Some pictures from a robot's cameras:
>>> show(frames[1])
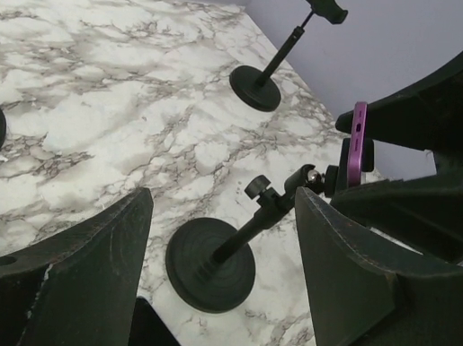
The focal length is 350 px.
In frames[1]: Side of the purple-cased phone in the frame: right.
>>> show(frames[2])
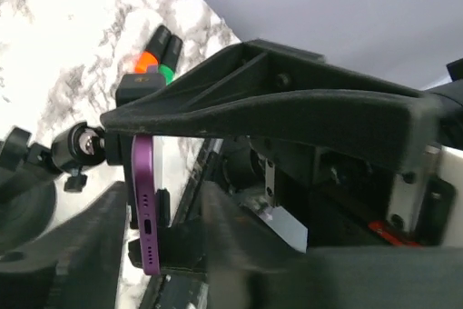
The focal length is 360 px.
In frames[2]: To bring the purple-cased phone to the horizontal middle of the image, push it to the right.
